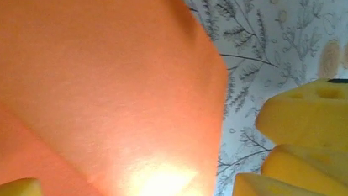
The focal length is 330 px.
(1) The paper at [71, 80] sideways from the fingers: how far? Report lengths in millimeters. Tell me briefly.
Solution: Estimate: 23 mm to the left.
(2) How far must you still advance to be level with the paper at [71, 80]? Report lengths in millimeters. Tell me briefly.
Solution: About 33 mm along the axis.
